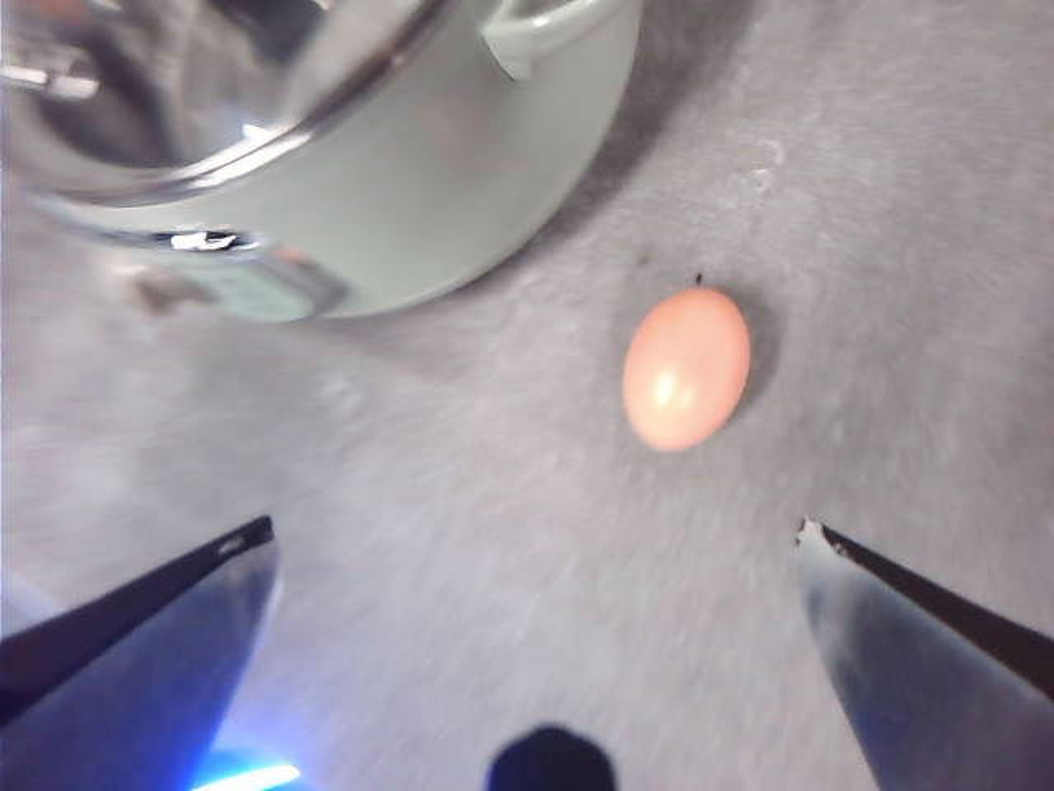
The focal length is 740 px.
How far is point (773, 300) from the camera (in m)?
0.288
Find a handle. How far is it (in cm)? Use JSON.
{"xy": [517, 40], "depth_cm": 21.1}
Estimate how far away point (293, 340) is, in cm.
35.6
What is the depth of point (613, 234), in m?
0.315
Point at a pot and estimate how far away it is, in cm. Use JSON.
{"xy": [280, 160], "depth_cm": 20.7}
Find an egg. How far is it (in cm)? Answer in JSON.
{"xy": [685, 369], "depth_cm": 25.9}
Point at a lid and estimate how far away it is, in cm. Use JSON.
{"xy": [137, 99], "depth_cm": 31.4}
